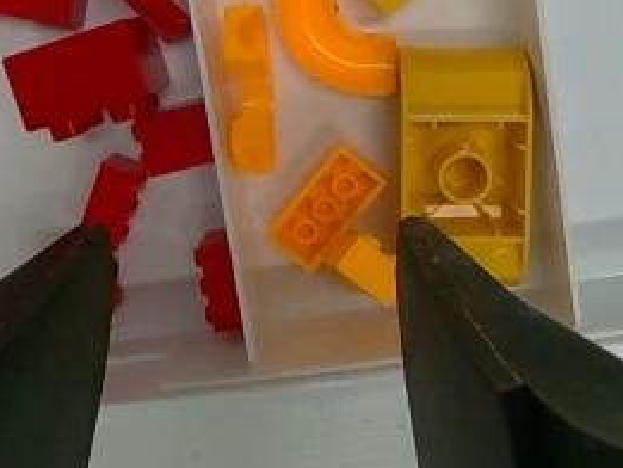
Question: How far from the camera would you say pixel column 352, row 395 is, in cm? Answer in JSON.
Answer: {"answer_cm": 28.4}

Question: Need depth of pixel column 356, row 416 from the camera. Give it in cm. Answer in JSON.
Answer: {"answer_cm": 28.6}

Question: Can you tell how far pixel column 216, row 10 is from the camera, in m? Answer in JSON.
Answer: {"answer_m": 0.238}

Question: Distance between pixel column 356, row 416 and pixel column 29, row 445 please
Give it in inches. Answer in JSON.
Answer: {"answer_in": 7.6}

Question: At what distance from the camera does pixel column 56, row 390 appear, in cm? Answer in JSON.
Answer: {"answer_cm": 11.1}

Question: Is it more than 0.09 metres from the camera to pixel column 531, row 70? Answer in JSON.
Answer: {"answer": true}

